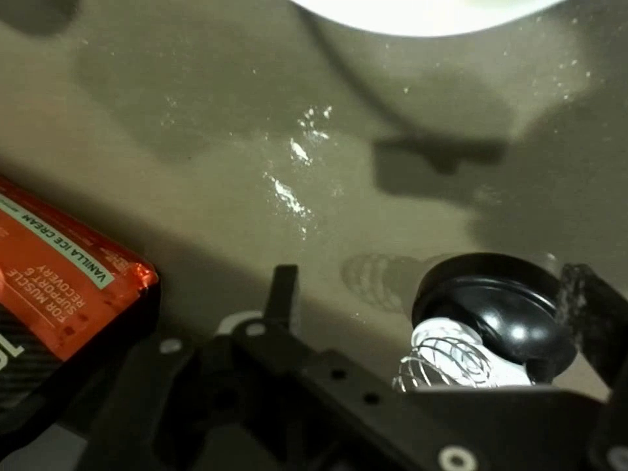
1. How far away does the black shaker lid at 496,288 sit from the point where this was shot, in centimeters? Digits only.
24.8
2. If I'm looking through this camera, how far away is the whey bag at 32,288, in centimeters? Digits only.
35.6
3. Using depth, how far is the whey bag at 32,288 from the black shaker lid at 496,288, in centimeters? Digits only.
31.6
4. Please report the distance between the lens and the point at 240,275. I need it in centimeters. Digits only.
37.2
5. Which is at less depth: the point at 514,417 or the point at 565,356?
point at 514,417
